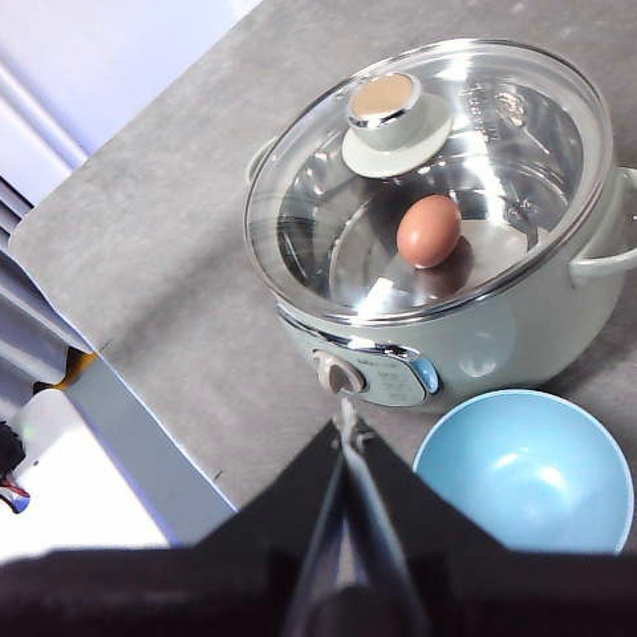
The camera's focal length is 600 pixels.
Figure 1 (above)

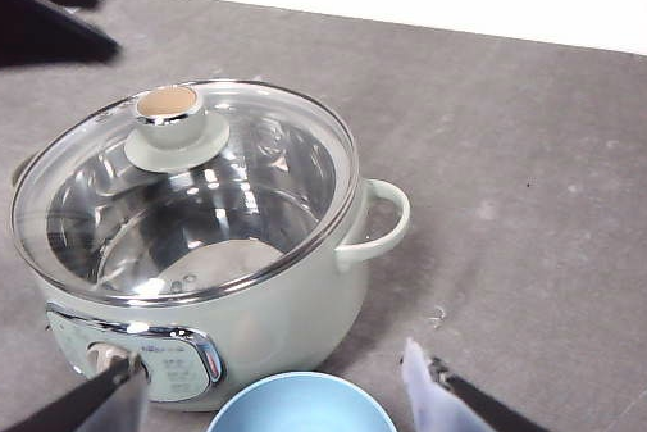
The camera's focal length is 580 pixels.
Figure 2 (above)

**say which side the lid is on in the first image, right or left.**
right

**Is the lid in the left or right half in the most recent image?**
left

